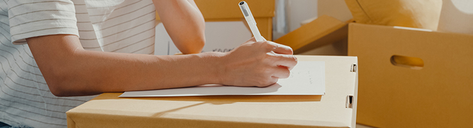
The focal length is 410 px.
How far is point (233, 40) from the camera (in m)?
1.493
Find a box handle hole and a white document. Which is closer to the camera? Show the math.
Box handle hole: pixel (407, 62), depth: about 104.6 cm
White document: pixel (285, 86), depth: about 53.3 cm
Comparison: 53.3 < 104.6
Closer to the camera: white document
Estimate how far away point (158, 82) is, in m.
0.544
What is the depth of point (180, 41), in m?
0.861
